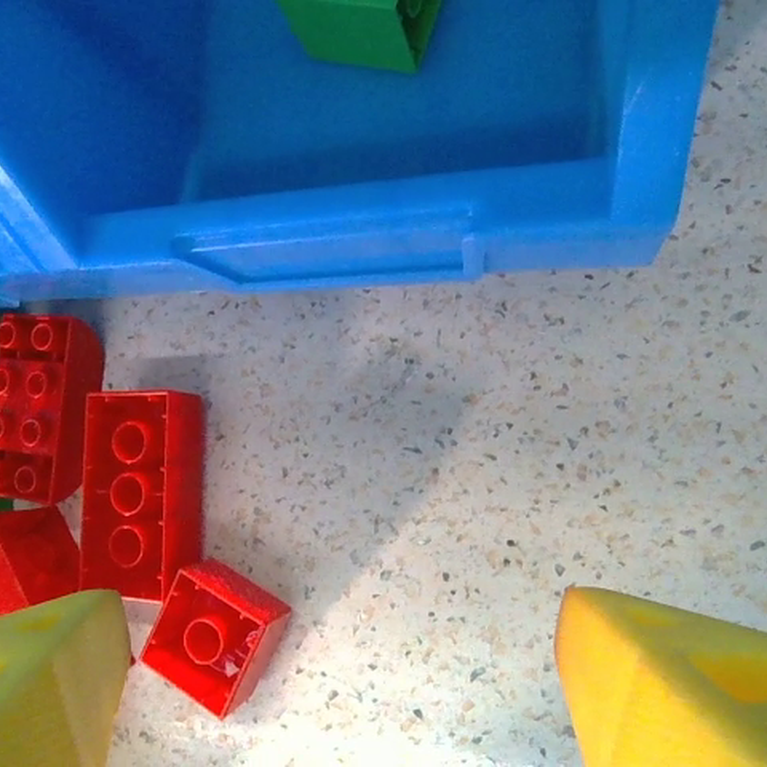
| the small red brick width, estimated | 35 millimeters |
